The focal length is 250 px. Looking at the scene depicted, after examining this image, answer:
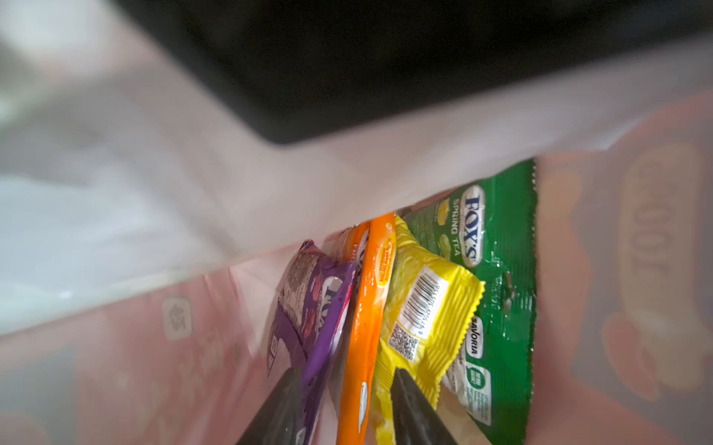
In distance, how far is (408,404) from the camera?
7.3 cm

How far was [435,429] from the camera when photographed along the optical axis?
63 mm

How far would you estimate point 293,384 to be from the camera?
0.082m

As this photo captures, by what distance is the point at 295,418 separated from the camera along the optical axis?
0.081 metres

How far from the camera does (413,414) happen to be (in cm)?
6.9

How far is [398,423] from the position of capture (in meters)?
0.080

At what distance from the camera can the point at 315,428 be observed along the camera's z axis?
0.088 meters

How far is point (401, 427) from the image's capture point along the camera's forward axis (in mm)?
77
